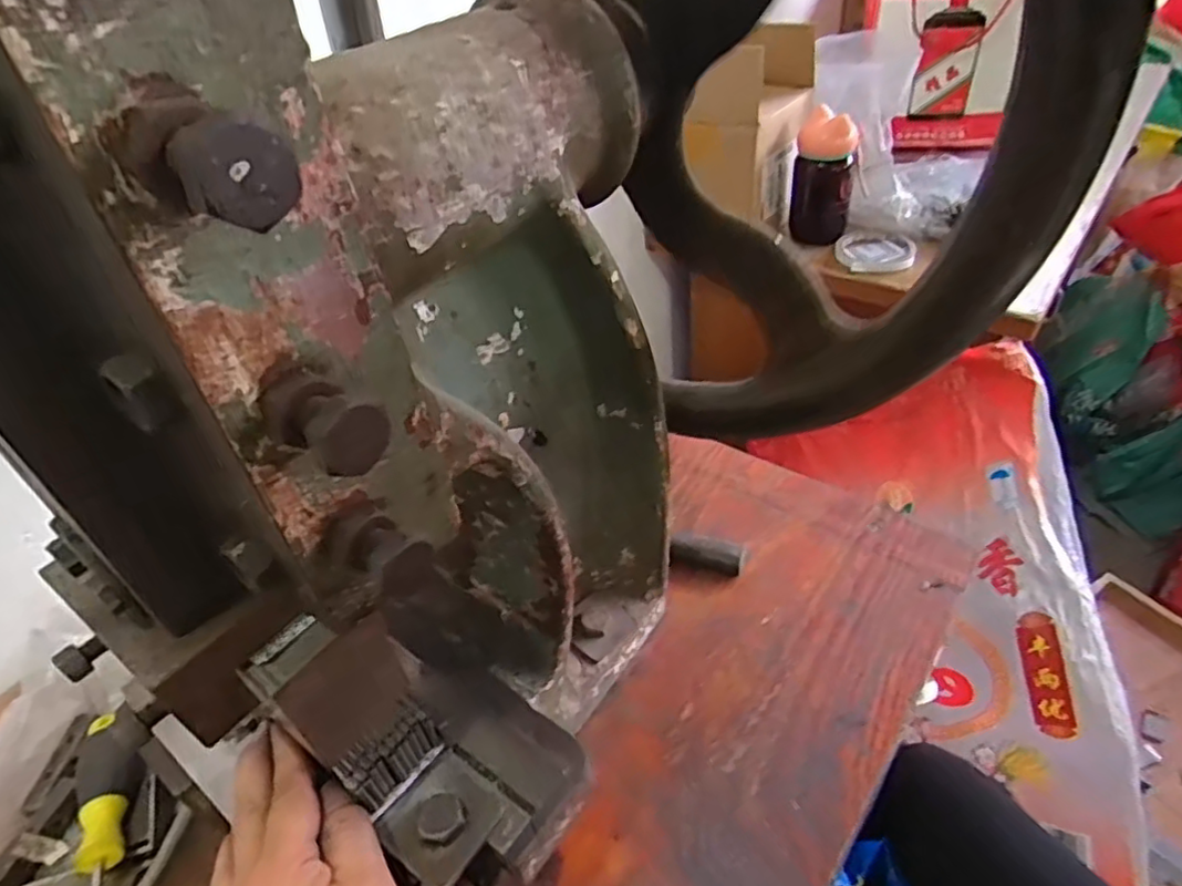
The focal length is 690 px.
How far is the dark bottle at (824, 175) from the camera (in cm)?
83.7
